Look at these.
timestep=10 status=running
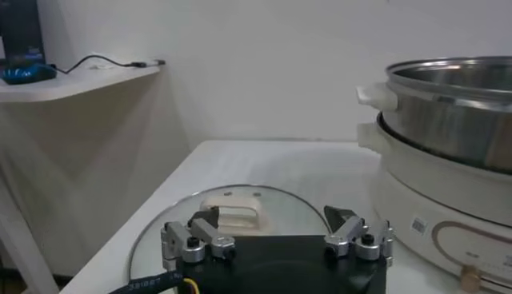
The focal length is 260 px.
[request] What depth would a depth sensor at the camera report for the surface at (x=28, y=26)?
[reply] 66.1 cm
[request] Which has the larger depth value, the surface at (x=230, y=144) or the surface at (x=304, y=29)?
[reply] the surface at (x=230, y=144)
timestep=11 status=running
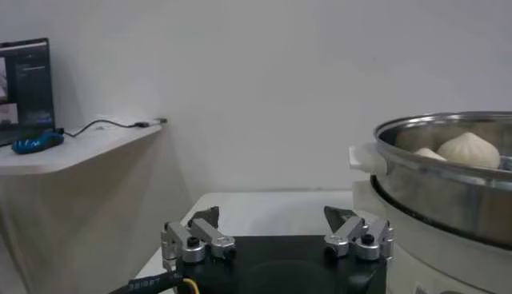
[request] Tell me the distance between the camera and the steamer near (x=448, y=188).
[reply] 24.6 cm
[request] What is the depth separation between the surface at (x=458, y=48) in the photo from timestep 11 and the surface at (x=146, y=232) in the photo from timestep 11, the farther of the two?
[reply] 26.7 cm
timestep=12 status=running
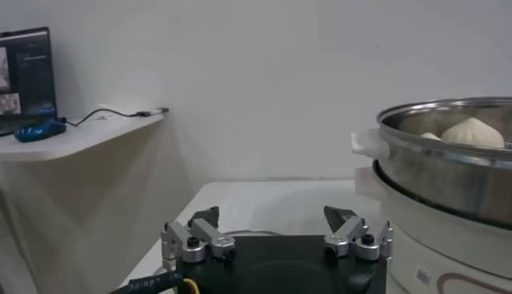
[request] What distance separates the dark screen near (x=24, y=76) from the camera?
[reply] 72.2 cm
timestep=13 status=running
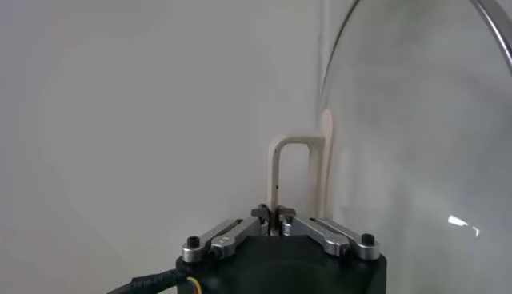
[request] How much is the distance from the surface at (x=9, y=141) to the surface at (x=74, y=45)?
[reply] 28.5 cm
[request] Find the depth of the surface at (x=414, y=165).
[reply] 22.9 cm
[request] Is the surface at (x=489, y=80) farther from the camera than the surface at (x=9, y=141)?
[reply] no
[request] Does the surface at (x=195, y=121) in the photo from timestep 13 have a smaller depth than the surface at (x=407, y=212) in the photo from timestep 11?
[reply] no
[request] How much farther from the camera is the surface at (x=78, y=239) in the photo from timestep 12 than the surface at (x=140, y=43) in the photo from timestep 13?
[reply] 36.1 cm
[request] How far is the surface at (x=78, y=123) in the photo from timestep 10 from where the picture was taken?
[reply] 79.0 cm
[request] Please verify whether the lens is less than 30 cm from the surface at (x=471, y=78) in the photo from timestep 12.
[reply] no
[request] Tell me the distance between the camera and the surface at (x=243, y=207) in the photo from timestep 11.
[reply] 64.8 cm
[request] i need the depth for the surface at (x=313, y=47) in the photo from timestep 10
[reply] 61.5 cm
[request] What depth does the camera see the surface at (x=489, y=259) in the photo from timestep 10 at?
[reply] 26.1 cm
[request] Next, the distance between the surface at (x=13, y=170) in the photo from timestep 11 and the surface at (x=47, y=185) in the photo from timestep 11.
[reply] 51.2 cm
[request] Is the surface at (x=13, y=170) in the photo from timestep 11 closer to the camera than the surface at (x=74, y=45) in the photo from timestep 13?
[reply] yes
